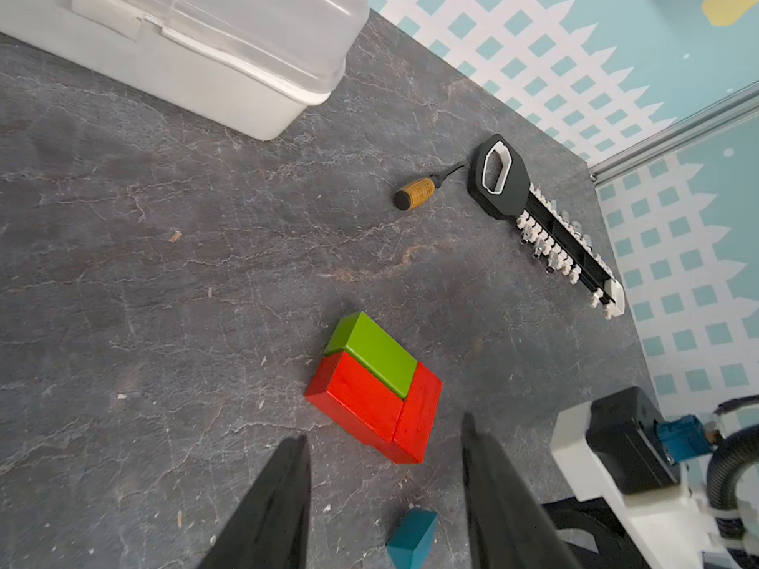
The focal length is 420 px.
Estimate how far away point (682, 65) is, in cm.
66.2
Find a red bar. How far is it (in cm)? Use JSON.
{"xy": [348, 393], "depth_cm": 26.9}
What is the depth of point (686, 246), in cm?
74.2
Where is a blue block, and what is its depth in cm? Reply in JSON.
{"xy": [410, 542], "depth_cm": 27.9}
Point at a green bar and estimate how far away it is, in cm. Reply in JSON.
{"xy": [360, 337], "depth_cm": 29.1}
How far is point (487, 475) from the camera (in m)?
0.080
